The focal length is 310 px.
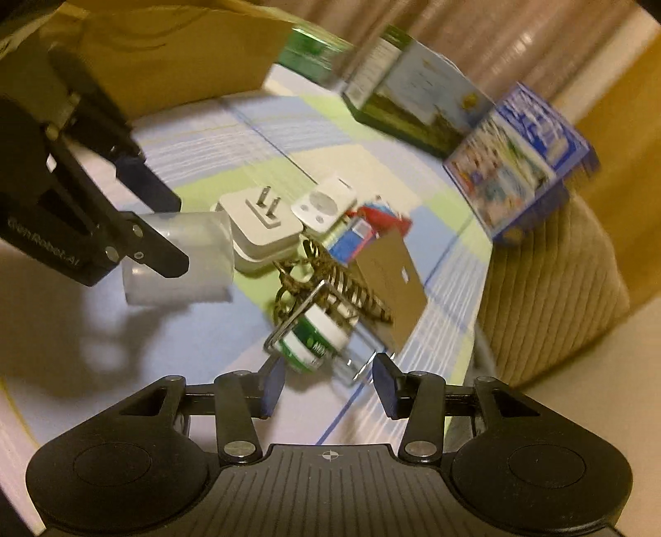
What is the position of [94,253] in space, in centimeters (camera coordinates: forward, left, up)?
(8.6, 8.4, 1.2)

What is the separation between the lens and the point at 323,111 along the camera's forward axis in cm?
47.8

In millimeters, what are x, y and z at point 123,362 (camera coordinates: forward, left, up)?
(130, 107, -39)

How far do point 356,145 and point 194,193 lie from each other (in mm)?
311

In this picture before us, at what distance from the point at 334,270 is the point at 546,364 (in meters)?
0.76

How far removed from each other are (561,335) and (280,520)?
823 millimetres

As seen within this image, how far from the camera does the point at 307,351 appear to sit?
0.536 ft

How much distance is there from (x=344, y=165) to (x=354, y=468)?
38.6cm

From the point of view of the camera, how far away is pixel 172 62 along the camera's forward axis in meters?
0.23

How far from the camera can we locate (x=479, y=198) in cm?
55.5

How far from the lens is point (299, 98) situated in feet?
1.51

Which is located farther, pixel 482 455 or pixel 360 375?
pixel 360 375

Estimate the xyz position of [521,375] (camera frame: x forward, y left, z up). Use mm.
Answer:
(695, -516, -243)

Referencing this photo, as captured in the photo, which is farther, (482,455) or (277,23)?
(277,23)

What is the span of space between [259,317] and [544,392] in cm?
86.0

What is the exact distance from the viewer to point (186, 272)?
0.16m

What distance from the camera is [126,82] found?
7.94 inches

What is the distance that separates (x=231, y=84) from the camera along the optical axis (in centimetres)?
35.9

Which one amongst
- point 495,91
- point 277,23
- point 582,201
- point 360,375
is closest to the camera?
point 360,375

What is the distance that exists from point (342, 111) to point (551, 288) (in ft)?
1.99

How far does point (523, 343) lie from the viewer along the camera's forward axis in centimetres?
67.1

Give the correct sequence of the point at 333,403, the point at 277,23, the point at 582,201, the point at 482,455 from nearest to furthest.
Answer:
the point at 482,455, the point at 333,403, the point at 277,23, the point at 582,201

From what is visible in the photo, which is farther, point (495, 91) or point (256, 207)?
point (495, 91)
